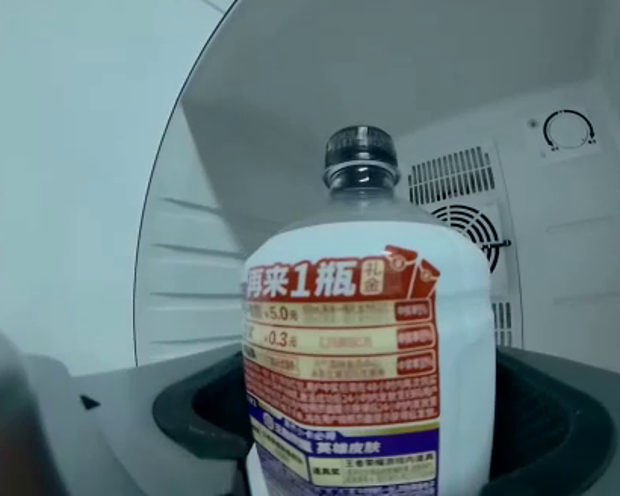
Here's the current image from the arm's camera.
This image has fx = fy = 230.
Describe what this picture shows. A gripper holds a plastic bottle with a Chinese promotional label inside what looks like the pale interior of a refrigerator, with a vent and a dial on the wall behind it.
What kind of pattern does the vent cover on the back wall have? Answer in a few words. Narrow slots and curved rings
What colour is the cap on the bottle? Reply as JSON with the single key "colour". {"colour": "black"}
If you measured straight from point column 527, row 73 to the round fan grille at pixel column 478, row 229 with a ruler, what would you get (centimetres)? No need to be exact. Approx. 15 centimetres
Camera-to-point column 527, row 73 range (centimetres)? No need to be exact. Approx. 10 centimetres
